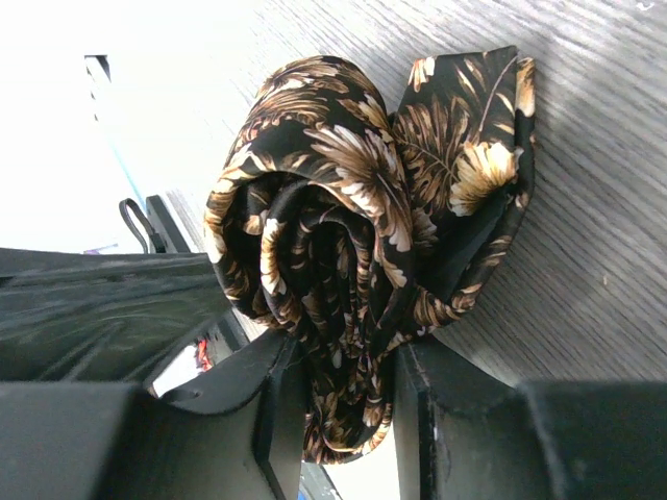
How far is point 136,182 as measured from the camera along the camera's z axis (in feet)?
1.51

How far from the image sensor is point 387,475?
0.20 m

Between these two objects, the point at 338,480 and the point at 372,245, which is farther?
the point at 338,480

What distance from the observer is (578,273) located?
96 millimetres

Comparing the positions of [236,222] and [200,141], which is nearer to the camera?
[236,222]

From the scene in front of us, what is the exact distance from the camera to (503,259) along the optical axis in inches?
4.43

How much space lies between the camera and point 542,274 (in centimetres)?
10.4

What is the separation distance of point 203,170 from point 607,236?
0.24 m

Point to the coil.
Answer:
(338, 208)

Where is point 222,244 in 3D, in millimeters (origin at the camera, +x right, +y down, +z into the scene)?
(-24, -1, 101)

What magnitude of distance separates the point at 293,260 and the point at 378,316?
23 mm

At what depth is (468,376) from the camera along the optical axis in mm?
81

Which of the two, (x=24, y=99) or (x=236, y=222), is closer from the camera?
(x=236, y=222)

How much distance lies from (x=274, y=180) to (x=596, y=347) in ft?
0.26

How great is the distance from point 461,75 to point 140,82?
316 millimetres

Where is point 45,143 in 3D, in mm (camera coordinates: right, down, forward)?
(-332, -123, 536)

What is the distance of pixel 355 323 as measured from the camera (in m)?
0.11

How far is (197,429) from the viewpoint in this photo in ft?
0.15
